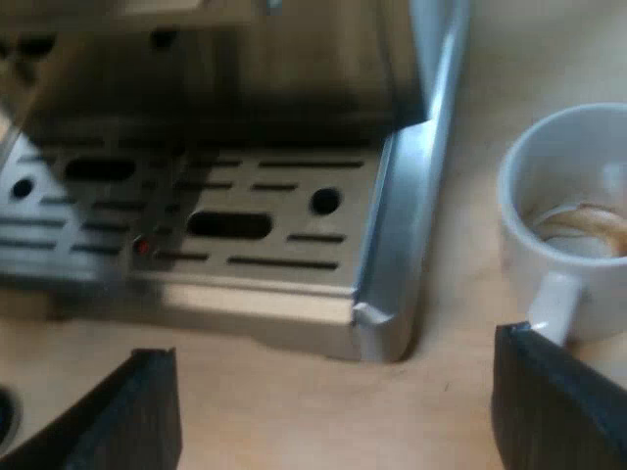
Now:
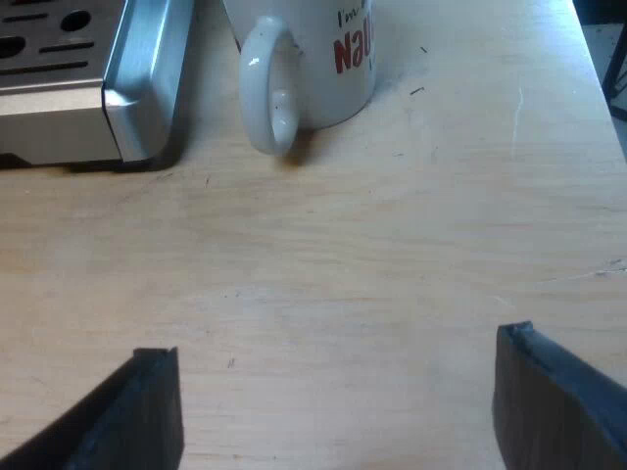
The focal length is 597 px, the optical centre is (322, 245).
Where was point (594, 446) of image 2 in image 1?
on the gripper
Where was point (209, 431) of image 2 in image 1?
out of view
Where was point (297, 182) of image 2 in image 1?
hidden
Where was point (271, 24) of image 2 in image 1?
[565, 285]
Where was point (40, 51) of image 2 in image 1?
[289, 238]
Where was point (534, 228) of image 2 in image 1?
out of view
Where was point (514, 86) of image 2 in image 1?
out of view
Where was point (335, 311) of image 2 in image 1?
out of view
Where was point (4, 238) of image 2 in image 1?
[236, 416]
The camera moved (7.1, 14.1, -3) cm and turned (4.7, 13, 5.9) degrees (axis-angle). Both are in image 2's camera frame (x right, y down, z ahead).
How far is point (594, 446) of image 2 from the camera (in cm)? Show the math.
Same point in image 1: it moves with the camera, so can't triangulate
Estimated depth ≈ 7.7 cm
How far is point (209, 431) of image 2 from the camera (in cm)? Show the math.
Same point in image 1: out of view, so can't triangulate
Estimated depth ≈ 27.9 cm
